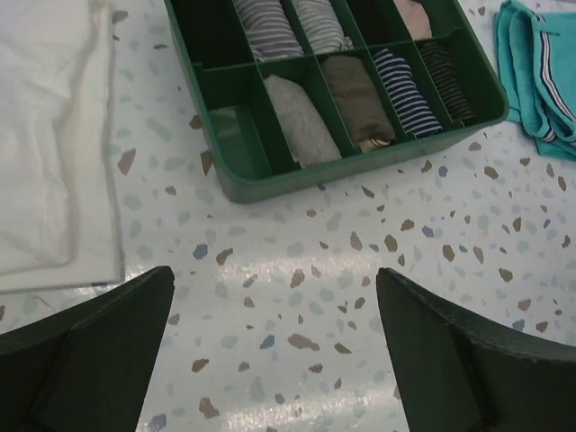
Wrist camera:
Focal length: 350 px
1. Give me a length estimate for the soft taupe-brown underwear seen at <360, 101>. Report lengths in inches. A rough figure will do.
Approximately 4 in.
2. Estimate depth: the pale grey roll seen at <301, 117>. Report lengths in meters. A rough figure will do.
I'd estimate 0.33 m.
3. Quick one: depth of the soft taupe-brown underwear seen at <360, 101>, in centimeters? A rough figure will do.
Looks like 34 cm.
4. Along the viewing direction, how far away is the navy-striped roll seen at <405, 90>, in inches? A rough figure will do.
14 in, roughly.
